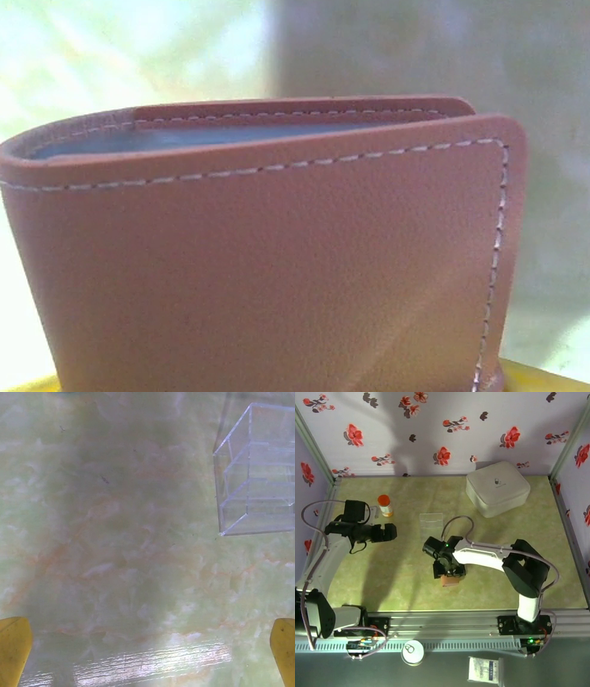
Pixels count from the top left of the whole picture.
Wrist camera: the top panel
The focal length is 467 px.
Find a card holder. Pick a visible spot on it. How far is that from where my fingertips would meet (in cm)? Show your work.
Where the fingertips would meet: at (286, 383), depth ≈ 9.3 cm
Card holder: at (263, 297), depth ≈ 5.8 cm
Forward = object depth - fingertip depth = 5.8 - 9.3 = -3.5 cm
Right of the fingertips ≈ -0.4 cm
Down from the fingertips ≈ -2.5 cm
Total distance = sqrt(forward^2 + right^2 + down^2) = sqrt((-3.5)^2 + (-0.4)^2 + (-2.5)^2) = 4.3 cm
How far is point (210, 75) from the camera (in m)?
0.094
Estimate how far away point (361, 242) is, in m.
0.058
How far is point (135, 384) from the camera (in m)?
0.060
